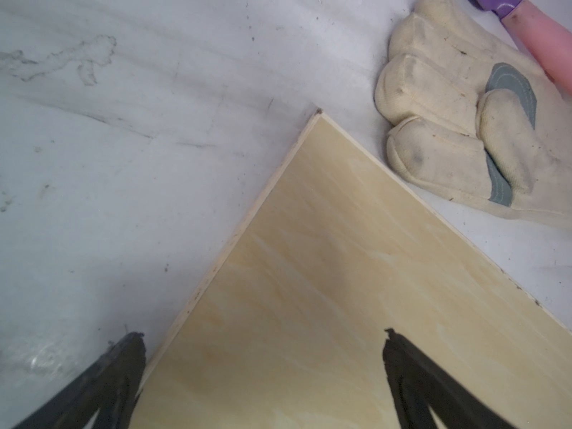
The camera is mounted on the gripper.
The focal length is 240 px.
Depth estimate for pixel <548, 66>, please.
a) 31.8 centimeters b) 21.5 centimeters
b) 21.5 centimeters
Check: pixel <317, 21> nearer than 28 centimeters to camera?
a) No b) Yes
b) Yes
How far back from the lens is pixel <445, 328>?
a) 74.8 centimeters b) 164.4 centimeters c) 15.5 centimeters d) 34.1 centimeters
c) 15.5 centimeters
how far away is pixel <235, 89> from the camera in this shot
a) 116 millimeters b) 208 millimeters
a) 116 millimeters
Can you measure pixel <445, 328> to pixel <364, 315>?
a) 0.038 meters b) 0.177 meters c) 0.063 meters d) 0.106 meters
c) 0.063 meters
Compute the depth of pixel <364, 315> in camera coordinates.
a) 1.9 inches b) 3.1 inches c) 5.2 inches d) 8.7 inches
c) 5.2 inches
